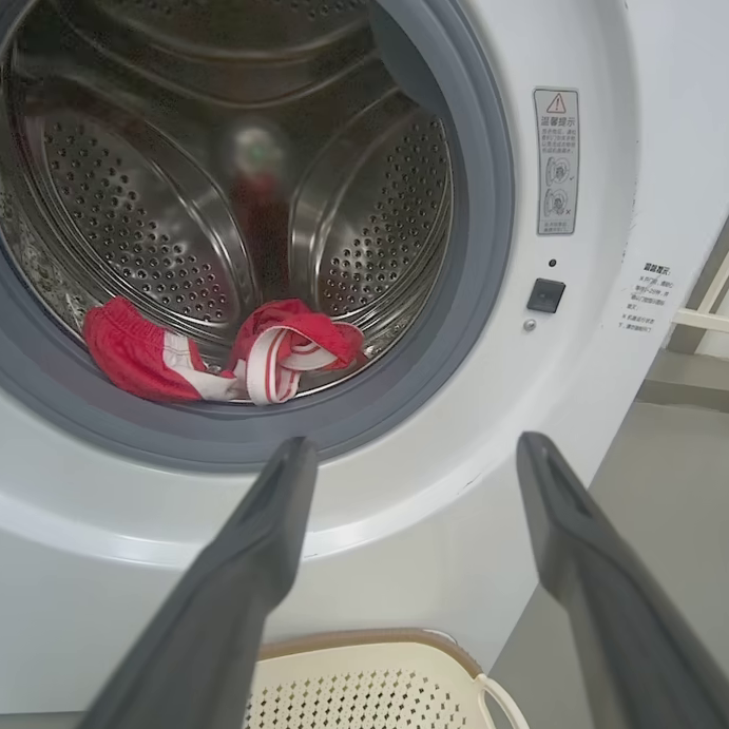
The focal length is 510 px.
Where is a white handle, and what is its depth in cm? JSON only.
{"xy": [486, 682], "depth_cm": 43.2}
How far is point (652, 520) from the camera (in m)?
0.899
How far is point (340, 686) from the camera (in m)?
0.465
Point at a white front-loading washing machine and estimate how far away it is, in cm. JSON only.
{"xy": [229, 196], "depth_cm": 54.0}
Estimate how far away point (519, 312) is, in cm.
34.4
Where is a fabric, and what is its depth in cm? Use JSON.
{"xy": [294, 342], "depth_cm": 40.9}
